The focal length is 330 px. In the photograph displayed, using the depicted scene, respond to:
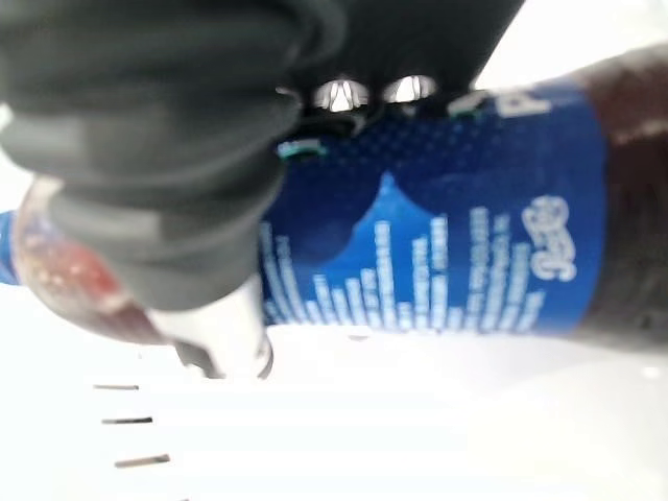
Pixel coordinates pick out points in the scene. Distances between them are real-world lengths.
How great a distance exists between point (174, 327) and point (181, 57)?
0.05 meters

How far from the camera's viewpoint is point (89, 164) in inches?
1.78

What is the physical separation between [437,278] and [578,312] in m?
0.04

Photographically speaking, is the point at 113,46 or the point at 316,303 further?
the point at 316,303

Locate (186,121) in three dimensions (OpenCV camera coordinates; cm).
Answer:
(-1.7, -1.9, 4.3)

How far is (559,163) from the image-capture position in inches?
2.39

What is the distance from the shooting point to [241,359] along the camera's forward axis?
0.08 metres

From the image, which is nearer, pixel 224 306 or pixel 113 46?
pixel 113 46

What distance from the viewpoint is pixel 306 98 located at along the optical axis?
7.4 centimetres

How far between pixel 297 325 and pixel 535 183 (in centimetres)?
6.5

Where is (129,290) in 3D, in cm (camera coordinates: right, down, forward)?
(-3.7, 0.5, 6.6)

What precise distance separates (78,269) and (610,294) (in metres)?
0.12

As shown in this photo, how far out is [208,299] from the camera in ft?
0.21

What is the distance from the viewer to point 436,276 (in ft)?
0.23

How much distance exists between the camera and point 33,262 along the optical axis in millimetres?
88

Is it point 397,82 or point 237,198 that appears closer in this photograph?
point 237,198

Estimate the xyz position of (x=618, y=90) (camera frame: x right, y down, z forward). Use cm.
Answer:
(5.4, -3.2, 5.9)

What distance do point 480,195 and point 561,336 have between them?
0.04 metres

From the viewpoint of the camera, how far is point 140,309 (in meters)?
0.08

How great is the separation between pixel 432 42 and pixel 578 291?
2.42 inches

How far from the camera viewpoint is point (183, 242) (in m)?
0.05
